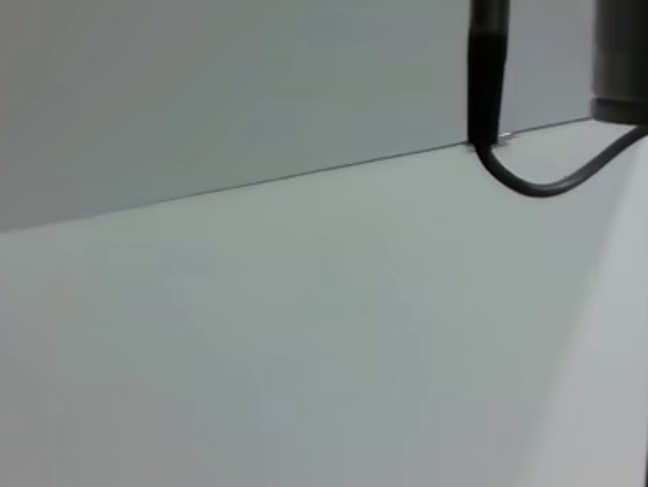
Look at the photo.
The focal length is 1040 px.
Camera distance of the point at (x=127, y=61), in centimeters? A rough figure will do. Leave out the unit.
64
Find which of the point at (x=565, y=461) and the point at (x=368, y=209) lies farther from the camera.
point at (x=368, y=209)
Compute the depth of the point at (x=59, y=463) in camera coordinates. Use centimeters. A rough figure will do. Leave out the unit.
55
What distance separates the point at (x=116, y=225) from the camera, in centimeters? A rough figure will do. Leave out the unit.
69
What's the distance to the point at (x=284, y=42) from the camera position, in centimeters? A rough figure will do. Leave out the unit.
69
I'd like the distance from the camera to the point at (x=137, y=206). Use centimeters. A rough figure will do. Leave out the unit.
71
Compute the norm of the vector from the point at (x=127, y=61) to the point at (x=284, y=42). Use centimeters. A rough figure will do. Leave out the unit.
11
